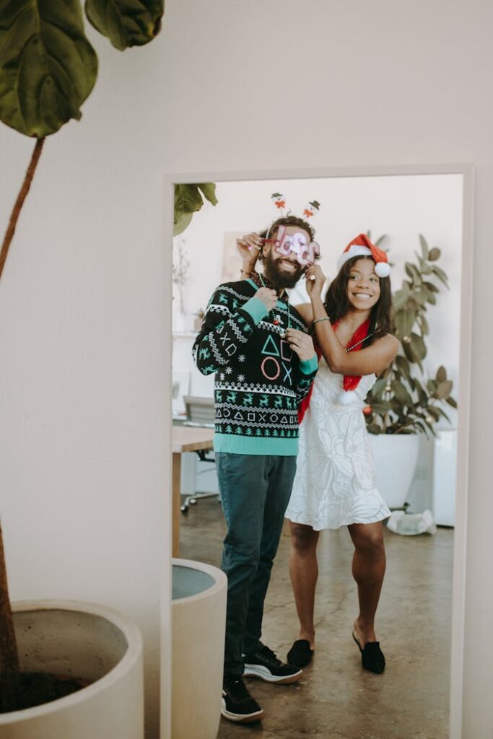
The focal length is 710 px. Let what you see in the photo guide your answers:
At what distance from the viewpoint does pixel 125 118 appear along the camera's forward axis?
1.68 m

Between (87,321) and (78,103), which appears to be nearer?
(78,103)

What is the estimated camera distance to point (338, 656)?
1532mm

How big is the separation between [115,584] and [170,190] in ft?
3.13

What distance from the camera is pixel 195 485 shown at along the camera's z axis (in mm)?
1600

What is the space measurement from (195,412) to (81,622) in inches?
20.5

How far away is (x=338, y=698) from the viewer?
154 cm

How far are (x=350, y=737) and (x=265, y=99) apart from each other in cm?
142

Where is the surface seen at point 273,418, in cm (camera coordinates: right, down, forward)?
(6, 11, 156)

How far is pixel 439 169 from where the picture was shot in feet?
4.85

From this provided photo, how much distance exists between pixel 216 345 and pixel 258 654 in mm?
695

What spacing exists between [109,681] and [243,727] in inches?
17.9

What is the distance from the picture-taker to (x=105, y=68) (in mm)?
1688

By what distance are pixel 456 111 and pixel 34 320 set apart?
1089 millimetres

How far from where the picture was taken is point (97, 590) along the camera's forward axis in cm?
175

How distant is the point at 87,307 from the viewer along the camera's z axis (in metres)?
1.72

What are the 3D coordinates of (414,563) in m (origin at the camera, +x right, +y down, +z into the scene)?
(0.35, 0.41, 1.49)

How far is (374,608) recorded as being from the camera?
4.95 ft

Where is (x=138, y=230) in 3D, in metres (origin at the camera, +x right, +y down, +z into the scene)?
(-0.25, -0.33, 1.68)

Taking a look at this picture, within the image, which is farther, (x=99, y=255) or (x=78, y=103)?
(x=99, y=255)
